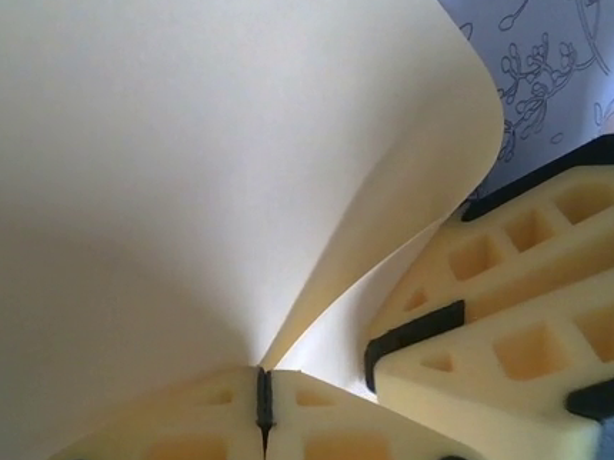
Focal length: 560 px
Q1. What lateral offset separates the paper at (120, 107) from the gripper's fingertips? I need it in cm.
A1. Relative to the jaws, the side-to-side position of the paper at (120, 107) is 1.9 cm left.

